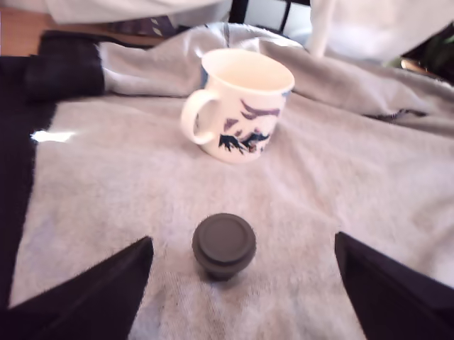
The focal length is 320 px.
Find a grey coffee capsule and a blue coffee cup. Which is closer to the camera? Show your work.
Grey coffee capsule: at (224, 246), depth ~ 17.7 cm
Blue coffee cup: at (240, 105), depth ~ 25.5 cm
Compare the depths: 17.7 < 25.5
Closer to the camera: grey coffee capsule
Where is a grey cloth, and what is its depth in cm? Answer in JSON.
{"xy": [341, 184], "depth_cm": 30.0}
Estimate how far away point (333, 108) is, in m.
0.407
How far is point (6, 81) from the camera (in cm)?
31.9
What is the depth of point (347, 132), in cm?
38.1
